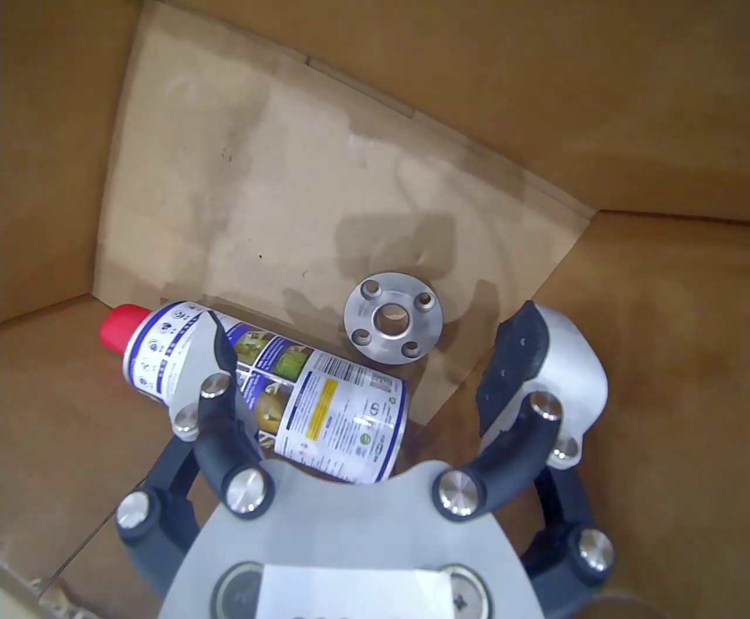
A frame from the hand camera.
Tell me how wide the hollow metal cylinder bearing is. Answer: ~55 mm
Compute the depth of the spray can in camera coordinates. Answer: ~141 mm
How much distance lies between the hollow metal cylinder bearing at (391, 312) and the spray can at (329, 413), point to point? Answer: ~63 mm
